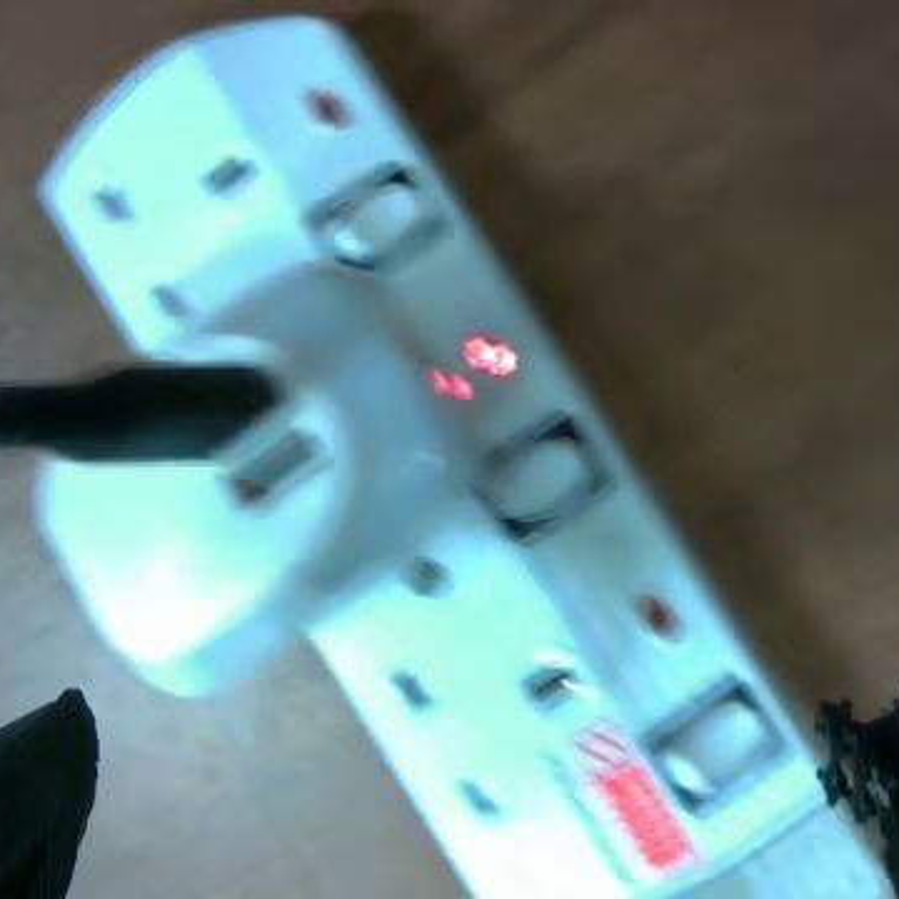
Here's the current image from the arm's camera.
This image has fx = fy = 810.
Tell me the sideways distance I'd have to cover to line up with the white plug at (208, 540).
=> left by 1.6 inches
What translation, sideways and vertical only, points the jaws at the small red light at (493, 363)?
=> right by 0.0 inches, up by 1.0 inches
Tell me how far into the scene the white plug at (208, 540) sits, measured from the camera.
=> 4.7 inches
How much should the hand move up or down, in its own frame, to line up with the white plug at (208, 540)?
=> up by 0.3 inches
